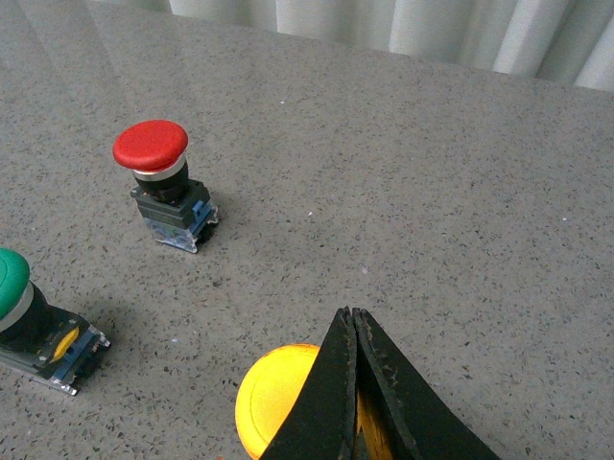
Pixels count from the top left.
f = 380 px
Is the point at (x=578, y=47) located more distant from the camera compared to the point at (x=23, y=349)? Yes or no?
Yes.
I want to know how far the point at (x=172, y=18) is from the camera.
About 0.50 meters.
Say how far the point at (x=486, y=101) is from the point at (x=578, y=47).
About 0.13 meters.
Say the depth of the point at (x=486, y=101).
About 0.36 meters.
